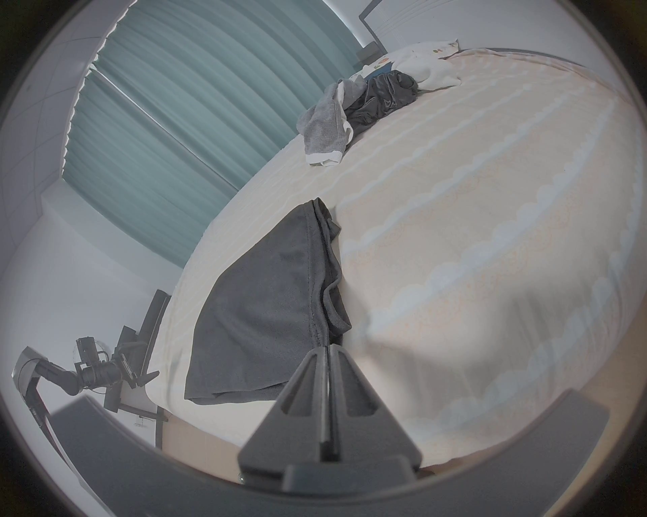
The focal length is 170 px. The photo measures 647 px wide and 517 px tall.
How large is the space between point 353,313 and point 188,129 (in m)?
1.924

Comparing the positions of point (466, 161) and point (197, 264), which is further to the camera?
point (197, 264)

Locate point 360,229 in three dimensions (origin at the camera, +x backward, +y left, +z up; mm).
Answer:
(-176, -38, 31)

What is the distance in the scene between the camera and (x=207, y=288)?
0.433 meters

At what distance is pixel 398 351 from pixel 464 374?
0.135 feet

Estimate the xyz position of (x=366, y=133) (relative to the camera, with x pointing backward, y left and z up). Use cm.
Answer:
(-31.9, -9.3, 27.0)

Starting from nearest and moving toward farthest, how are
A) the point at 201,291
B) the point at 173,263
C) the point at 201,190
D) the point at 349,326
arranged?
the point at 349,326 < the point at 201,291 < the point at 201,190 < the point at 173,263

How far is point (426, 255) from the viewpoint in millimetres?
116

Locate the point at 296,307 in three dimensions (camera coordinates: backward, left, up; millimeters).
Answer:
(-148, 23, -42)

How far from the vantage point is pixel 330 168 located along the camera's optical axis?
31.8cm

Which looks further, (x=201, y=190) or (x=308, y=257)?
(x=201, y=190)

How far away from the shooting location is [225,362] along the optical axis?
0.537ft

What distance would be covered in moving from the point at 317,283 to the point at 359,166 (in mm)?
209

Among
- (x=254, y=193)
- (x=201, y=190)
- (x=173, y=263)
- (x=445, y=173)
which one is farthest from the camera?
(x=173, y=263)

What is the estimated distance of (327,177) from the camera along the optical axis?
0.300 metres

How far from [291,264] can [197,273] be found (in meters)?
0.672

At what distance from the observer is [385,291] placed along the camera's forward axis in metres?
0.123

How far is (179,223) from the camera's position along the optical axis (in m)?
1.701

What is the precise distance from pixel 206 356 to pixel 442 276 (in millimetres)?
277

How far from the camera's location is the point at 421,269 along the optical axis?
113 millimetres

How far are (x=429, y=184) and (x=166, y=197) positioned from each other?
228.7cm

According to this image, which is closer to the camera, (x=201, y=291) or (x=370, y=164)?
(x=370, y=164)

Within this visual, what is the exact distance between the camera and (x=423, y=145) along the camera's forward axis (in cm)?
18.3
